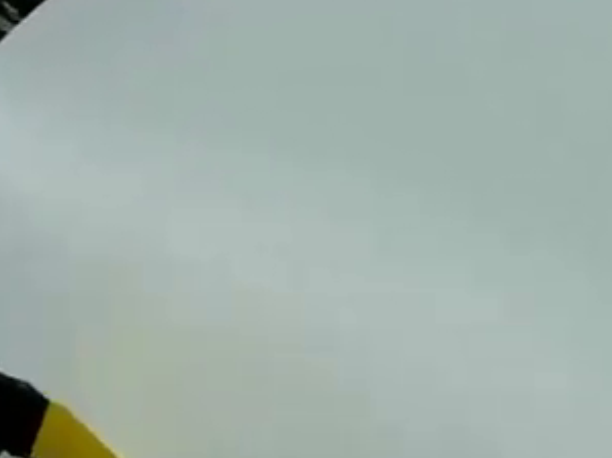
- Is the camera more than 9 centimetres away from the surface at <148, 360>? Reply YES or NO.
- YES
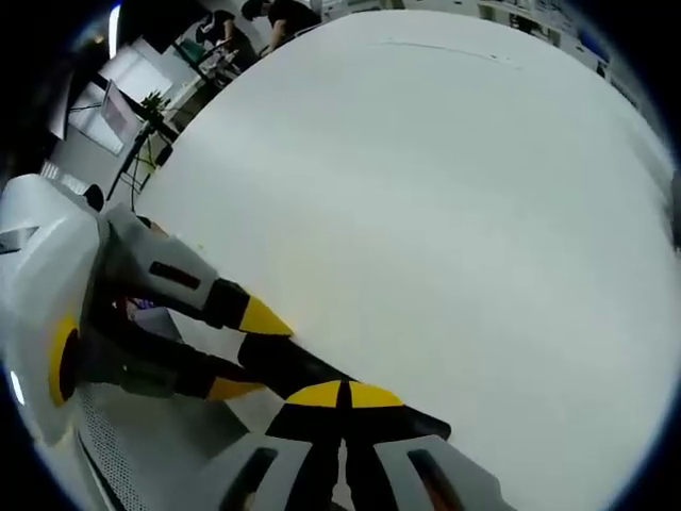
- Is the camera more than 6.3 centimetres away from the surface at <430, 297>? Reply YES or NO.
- YES
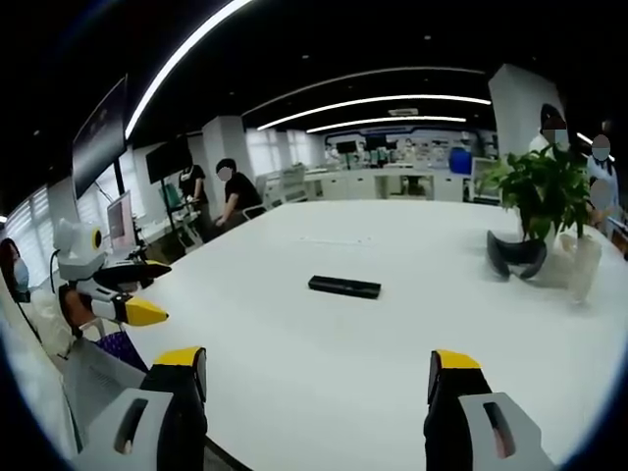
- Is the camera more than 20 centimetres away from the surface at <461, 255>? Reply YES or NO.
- YES
